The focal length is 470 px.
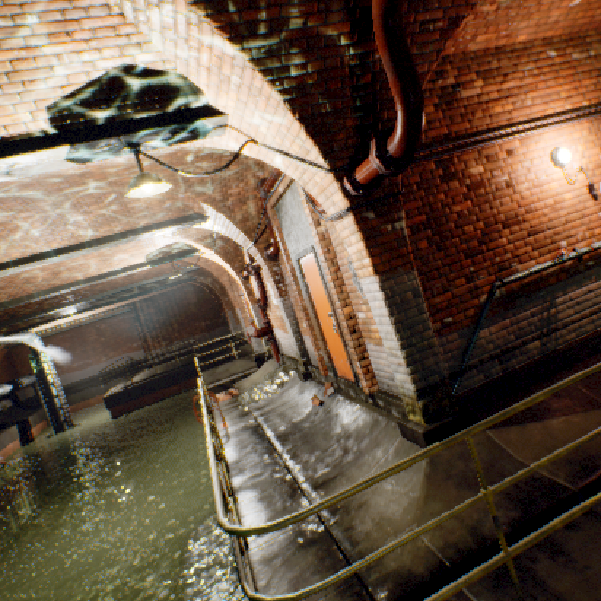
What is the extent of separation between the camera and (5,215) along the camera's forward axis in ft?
24.0

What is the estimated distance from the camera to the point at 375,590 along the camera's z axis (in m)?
3.52

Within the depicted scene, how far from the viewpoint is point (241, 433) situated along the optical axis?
9371 mm

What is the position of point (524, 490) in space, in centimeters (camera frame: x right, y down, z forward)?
(194, 163, 395)

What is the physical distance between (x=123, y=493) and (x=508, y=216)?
24.8m

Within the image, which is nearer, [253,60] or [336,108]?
[253,60]

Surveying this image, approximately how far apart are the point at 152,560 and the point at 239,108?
17.9 meters

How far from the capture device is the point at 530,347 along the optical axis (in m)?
5.36

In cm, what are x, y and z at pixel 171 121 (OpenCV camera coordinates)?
(-125, -177, 465)

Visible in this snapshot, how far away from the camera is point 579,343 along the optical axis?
213 inches

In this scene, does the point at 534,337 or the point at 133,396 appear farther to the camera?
the point at 133,396

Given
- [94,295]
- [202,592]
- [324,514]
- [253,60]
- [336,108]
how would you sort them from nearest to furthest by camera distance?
[253,60] → [336,108] → [324,514] → [202,592] → [94,295]

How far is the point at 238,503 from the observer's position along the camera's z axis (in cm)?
620

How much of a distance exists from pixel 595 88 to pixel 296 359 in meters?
8.15

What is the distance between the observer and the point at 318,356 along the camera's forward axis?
336 inches

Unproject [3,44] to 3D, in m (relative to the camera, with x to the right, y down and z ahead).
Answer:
(-2.07, -1.81, 3.40)

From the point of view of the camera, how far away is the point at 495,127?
17.6ft

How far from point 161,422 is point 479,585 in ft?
81.6

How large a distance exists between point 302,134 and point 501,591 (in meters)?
3.96

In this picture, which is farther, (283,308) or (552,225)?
(283,308)

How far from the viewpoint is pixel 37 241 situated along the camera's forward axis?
28.0 ft

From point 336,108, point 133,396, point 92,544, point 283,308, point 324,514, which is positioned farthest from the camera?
point 133,396

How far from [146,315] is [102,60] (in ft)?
84.6
